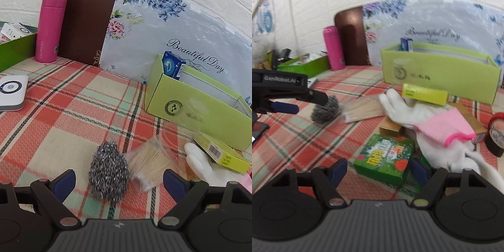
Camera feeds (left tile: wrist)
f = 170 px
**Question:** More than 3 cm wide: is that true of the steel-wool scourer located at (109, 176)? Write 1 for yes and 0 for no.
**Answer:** 1

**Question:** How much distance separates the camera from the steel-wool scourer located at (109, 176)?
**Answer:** Approximately 17.5 cm

